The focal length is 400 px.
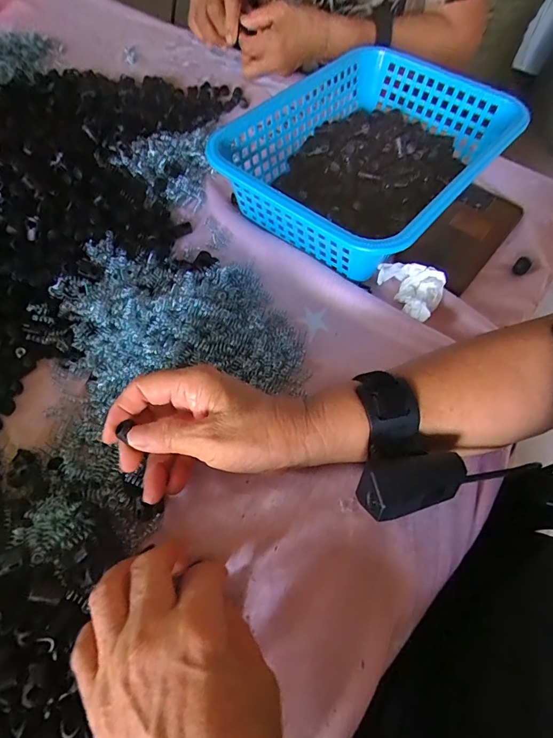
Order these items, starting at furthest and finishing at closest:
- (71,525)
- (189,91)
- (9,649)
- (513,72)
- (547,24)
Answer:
1. (513,72)
2. (547,24)
3. (189,91)
4. (71,525)
5. (9,649)

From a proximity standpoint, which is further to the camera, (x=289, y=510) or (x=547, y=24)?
(x=547, y=24)

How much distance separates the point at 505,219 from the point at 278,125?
10.53 inches

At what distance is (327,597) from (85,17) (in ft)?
3.06

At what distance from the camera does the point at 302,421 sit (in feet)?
0.85

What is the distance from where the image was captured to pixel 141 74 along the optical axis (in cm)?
58.6

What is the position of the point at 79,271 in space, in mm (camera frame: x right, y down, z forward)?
(-178, -88, 367)

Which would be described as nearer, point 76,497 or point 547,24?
point 76,497

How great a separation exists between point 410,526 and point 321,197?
0.33 meters

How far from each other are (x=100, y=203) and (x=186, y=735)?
16.11 inches

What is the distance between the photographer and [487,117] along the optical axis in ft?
1.51

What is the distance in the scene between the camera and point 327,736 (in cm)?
23.3

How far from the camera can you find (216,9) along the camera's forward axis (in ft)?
1.78

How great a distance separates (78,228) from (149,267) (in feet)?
0.24

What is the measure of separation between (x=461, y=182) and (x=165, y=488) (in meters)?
0.36

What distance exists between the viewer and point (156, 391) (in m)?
0.27

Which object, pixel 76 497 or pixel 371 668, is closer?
pixel 371 668

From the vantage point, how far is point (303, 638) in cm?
25.4

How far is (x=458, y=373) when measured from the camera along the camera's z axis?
0.29 m

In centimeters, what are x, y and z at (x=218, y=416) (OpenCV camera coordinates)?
(-3.6, 2.9, 25.0)

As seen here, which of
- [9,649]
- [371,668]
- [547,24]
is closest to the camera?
[9,649]

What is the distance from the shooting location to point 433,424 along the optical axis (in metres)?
0.28

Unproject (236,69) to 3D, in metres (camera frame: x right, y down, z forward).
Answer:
(-0.060, -0.448, 0.605)
